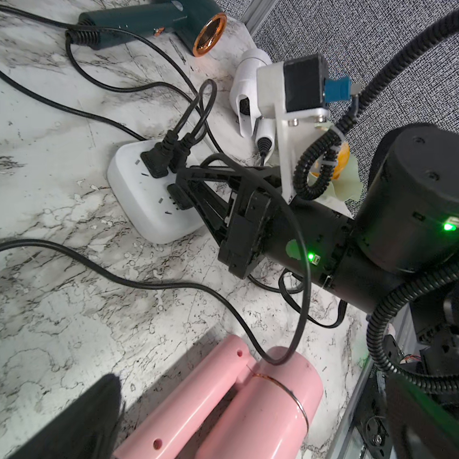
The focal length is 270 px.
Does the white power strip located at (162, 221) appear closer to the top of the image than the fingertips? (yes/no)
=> Yes
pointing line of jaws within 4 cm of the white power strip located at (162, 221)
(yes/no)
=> No
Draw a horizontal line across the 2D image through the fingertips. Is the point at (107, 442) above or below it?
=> Below
